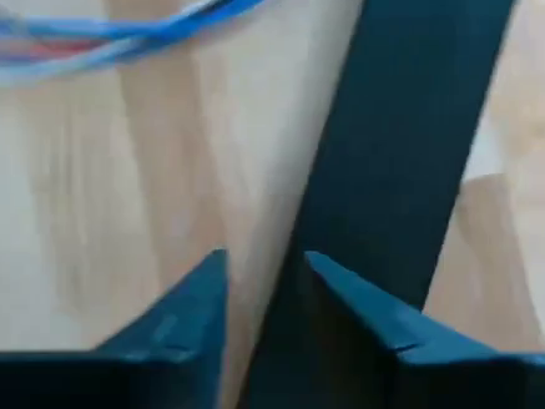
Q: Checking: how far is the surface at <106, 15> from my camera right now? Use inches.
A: 5.8 inches
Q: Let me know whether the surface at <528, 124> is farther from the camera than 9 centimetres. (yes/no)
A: yes
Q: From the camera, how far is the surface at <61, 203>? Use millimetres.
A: 146 millimetres
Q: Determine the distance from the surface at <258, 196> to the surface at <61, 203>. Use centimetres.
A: 7.5 centimetres
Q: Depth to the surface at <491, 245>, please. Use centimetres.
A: 15.1 centimetres
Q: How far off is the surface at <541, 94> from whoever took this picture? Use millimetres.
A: 153 millimetres
